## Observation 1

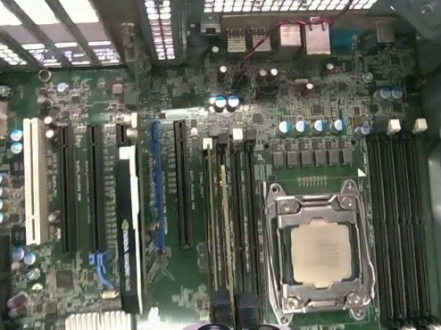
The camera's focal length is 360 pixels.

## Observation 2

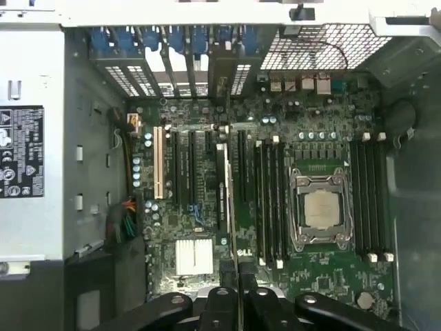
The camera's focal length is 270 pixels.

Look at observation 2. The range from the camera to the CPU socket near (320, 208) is 33.5 cm.
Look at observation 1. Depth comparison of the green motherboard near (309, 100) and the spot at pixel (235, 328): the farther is the green motherboard near (309, 100).
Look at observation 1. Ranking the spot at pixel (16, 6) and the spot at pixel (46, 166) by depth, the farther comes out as the spot at pixel (46, 166).
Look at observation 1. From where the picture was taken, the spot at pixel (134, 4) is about 17.6 cm away.
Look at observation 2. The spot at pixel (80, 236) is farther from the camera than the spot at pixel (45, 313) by 3.3 cm.
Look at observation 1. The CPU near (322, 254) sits 25.3 cm from the camera.
